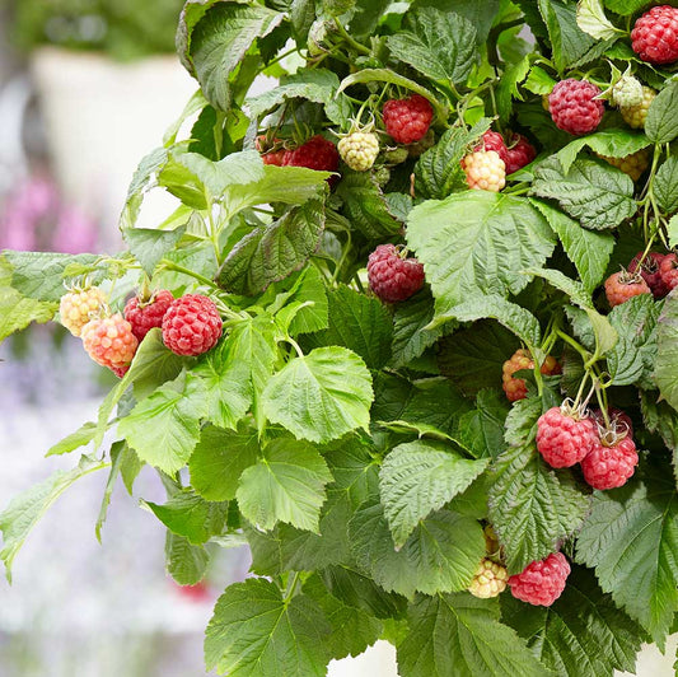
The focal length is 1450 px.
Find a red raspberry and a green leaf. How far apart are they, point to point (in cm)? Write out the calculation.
Red raspberry: at (564, 438), depth ≈ 50.8 cm
Green leaf: at (477, 244), depth ≈ 53.8 cm
Difference in the image plane ≈ 7.5 cm
Depth difference = 53.8 − 50.8 = 3.0 cm
Straight-line distance = √(difference in the image plane² + depth difference²) = √(7.5² + 3.0²) = 8.1 cm
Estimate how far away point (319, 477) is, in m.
0.529
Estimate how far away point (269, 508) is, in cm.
52.1
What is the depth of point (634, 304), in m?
0.533
